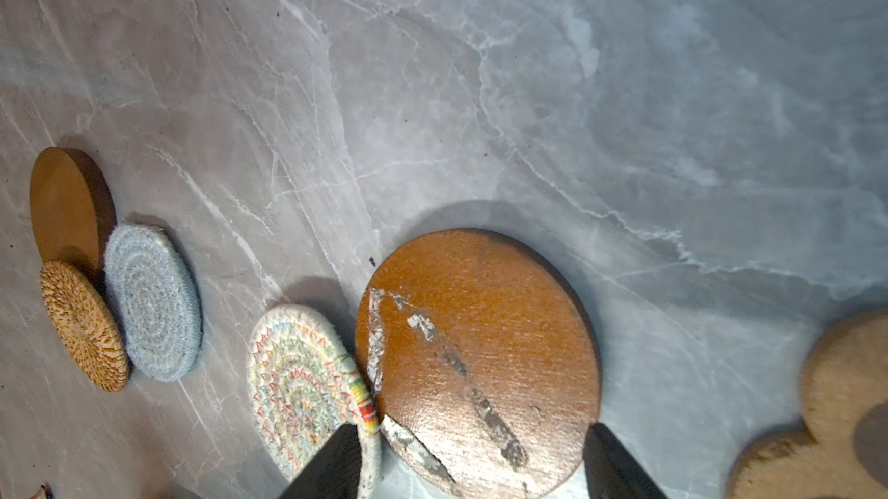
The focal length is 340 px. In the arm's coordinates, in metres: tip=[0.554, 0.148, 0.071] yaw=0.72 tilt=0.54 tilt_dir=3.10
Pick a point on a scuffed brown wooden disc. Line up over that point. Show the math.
Scuffed brown wooden disc: at (477, 356)
Going straight down, the gripper lands at: (517, 374)
Error right in the picture ≈ -0.017 m
Error up in the picture ≈ 0.004 m
Picture right, in the arm's axes = (cos(yaw), sin(yaw)) = (cos(0.72), sin(0.72)) = (0.752, 0.659)
Picture up, in the arm's axes = (-sin(yaw), cos(yaw)) = (-0.659, 0.752)
Move = error right × picture right + error up × picture up = -0.017 × (0.752, 0.659) + 0.004 × (-0.659, 0.752) = (-0.015, -0.008) m
Goal = tip + move = (0.554, 0.148) + (-0.015, -0.008) = (0.539, 0.140) m
Length of the move = √((-0.015)² + (-0.008)²) = 0.017 m
Lined up before the move (within 0.02 m)? 0.017 < 0.02, so yes
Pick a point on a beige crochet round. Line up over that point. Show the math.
Beige crochet round: at (83, 320)
Going straight down, the gripper lands at: (517, 374)
Error right in the picture ≈ -0.346 m
Error up in the picture ≈ -0.021 m (as if seen from straight overhead; perspective puts the point's pixel above the landing spot)
Picture right, in the arm's axes = (cos(yaw), sin(yaw)) = (cos(0.72), sin(0.72)) = (0.752, 0.659)
Picture up, in the arm's axes = (-sin(yaw), cos(yaw)) = (-0.659, 0.752)
Move = error right × picture right + error up × picture up = -0.346 × (0.752, 0.659) + (-0.021) × (-0.659, 0.752) = (-0.246, -0.244) m
Goal = tip + move = (0.554, 0.148) + (-0.246, -0.244) = (0.308, -0.096) m
Length of the move = √((-0.246)² + (-0.244)²) = 0.346 m
Lined up before the move (within 0.02 m)? 0.346 ≥ 0.02, so no
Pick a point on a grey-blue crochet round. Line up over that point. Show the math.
Grey-blue crochet round: at (151, 290)
Going straight down, the gripper lands at: (517, 374)
Error right in the picture ≈ -0.259 m
Error up in the picture ≈ 0.008 m
Picture right, in the arm's axes = (cos(yaw), sin(yaw)) = (cos(0.72), sin(0.72)) = (0.752, 0.659)
Picture up, in the arm's axes = (-sin(yaw), cos(yaw)) = (-0.659, 0.752)
Move = error right × picture right + error up × picture up = -0.259 × (0.752, 0.659) + 0.008 × (-0.659, 0.752) = (-0.200, -0.165) m
Goal = tip + move = (0.554, 0.148) + (-0.200, -0.165) = (0.354, -0.017) m
Length of the move = √((-0.200)² + (-0.165)²) = 0.259 m
Lined up before the move (within 0.02 m)? 0.259 ≥ 0.02, so no
